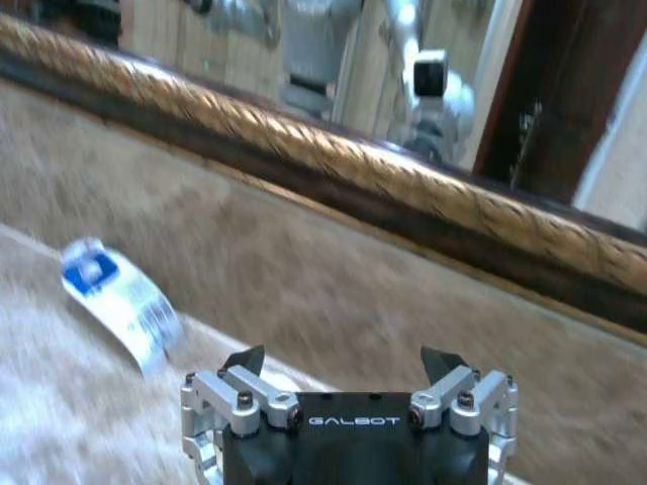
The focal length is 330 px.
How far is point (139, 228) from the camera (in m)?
0.326
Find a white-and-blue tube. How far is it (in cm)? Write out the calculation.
Position in the image: (117, 297)
Edges: (71, 244), (169, 350)
Apparent size = sqrt((169 - 71)**2 + (350 - 244)**2) = 144 px
Actual size ~ 13.2 cm
Distance from the camera = focal length * actual size / apparent size = 330 * 13.2 / 144 = 30.2 cm
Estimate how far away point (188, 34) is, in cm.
184.6
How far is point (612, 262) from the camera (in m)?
0.213
